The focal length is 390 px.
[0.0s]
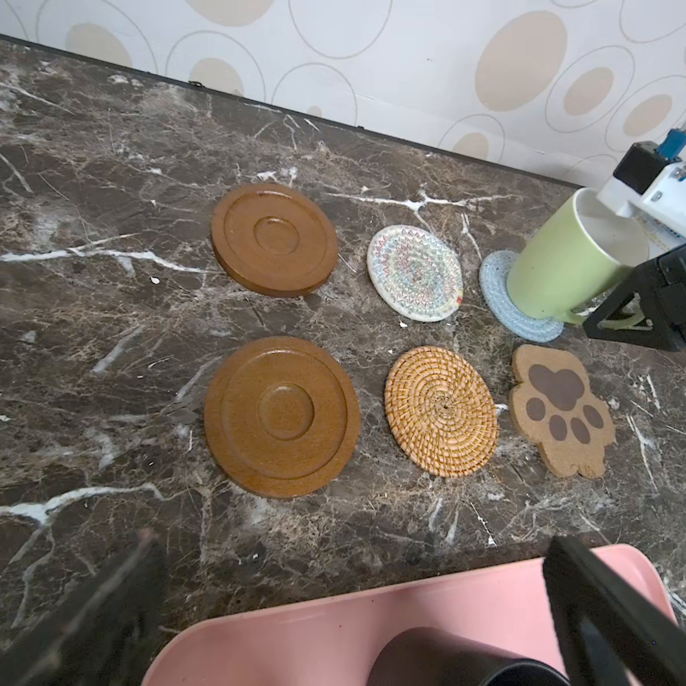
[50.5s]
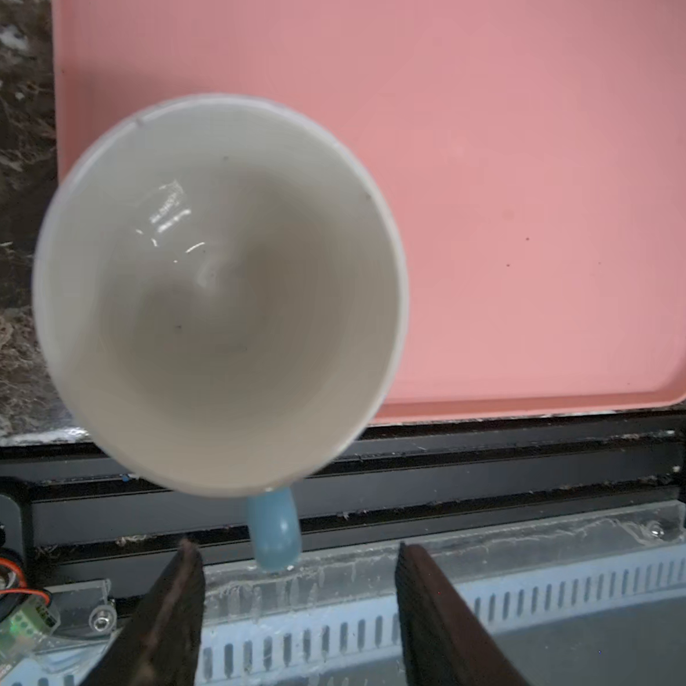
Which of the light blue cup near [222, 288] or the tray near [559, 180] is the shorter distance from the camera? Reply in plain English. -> Going with the light blue cup.
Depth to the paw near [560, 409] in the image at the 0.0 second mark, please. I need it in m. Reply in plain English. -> 0.368m or so.
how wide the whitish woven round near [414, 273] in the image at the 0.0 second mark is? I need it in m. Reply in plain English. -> Best guess: 0.105m.
